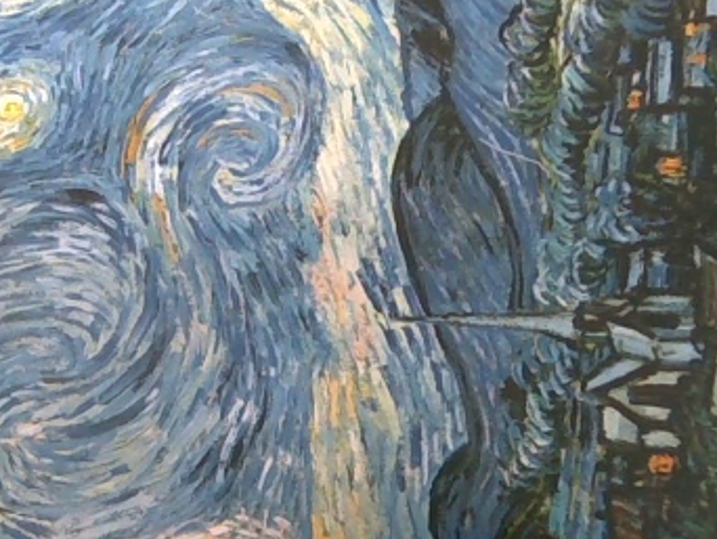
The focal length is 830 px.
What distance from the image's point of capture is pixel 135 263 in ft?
0.37

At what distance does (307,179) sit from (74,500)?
2.04 inches

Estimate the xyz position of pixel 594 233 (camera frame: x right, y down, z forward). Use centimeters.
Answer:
(2.8, -0.4, 10.5)

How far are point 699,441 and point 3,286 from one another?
92 millimetres

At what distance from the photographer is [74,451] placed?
0.334ft

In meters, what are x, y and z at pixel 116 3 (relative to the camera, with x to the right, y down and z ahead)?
(-0.037, -0.041, 0.128)

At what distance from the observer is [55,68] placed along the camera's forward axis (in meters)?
0.12

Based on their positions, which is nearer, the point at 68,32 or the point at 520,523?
the point at 520,523

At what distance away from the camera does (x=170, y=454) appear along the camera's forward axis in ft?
0.33

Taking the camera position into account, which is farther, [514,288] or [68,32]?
[68,32]

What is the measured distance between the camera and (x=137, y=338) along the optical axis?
10.8 centimetres

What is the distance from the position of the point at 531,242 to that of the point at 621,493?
0.105 ft

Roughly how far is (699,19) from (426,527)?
73mm

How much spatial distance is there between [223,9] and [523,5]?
0.04 m

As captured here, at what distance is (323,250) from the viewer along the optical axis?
0.356 feet

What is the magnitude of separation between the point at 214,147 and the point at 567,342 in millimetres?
54

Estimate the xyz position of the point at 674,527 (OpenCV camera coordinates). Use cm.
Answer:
(3.4, 2.8, 9.0)

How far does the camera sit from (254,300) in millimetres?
107

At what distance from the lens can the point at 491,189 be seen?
0.357 ft

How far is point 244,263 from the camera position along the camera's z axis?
110 millimetres

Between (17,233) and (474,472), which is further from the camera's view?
(17,233)
